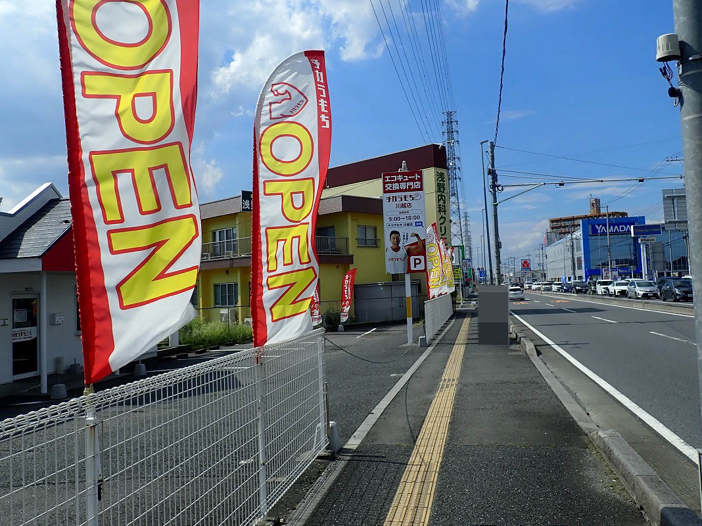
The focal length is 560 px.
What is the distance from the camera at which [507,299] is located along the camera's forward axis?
19.1 meters

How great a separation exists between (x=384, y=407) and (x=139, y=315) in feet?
19.9

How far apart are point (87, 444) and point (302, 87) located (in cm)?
430

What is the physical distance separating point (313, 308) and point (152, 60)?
12.1 feet

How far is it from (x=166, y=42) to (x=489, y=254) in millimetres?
42617

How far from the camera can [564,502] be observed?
467 cm

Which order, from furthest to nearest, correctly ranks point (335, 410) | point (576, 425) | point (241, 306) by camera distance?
point (241, 306)
point (335, 410)
point (576, 425)

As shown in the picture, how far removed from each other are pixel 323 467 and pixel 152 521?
2897 mm

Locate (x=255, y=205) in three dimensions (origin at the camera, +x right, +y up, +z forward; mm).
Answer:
(-921, 559, 5385)

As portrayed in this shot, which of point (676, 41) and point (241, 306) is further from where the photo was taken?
point (241, 306)

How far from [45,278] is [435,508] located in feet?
39.4

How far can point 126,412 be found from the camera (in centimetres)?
308

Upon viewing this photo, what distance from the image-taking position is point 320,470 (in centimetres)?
571

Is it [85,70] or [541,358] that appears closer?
[85,70]

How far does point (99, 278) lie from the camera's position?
9.59 ft

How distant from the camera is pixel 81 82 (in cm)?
295

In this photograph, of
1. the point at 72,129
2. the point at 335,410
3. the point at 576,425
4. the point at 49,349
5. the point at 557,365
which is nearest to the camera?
the point at 72,129

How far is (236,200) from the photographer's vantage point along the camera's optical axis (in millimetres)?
30942

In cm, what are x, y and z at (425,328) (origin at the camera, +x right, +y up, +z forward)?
(247, -217, 1861)

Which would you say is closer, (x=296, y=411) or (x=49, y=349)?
(x=296, y=411)

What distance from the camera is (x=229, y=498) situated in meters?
4.13

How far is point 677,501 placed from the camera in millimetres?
4206

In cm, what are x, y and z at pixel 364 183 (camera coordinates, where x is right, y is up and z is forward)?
(114, 670, 4686)
